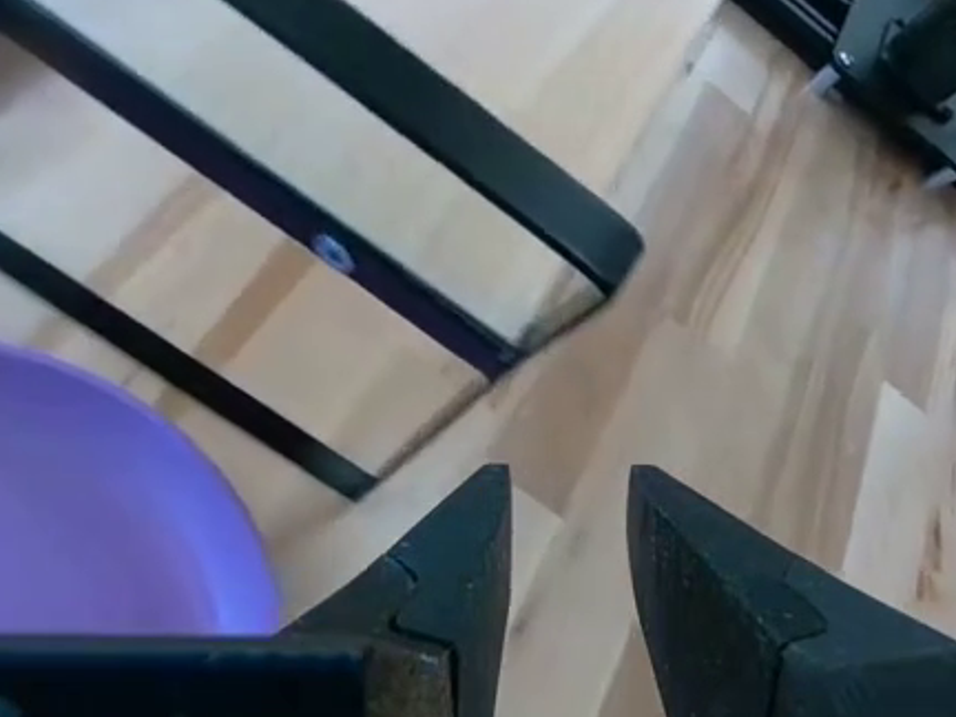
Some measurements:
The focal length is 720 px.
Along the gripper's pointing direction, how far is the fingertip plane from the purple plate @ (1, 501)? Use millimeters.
approx. 86 millimeters

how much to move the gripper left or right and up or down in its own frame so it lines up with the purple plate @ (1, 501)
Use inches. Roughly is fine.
6 inches left, 2 inches down

